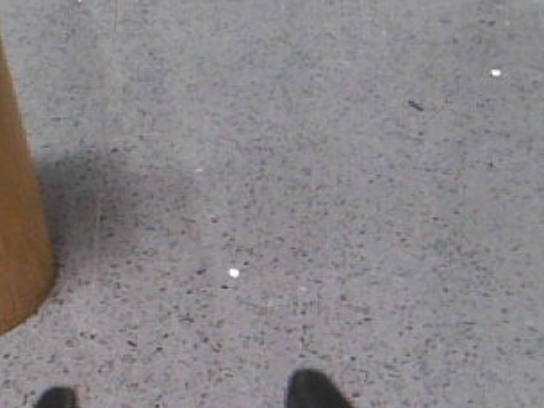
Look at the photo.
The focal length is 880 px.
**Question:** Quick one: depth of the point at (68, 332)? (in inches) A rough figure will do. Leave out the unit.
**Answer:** 14

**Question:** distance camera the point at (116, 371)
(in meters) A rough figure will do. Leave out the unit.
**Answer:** 0.35

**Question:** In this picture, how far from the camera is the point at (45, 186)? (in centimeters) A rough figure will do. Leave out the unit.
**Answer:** 43

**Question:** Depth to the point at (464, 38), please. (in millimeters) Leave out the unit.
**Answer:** 525

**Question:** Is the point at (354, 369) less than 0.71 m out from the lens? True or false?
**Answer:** true

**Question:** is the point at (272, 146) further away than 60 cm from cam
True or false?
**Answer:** false

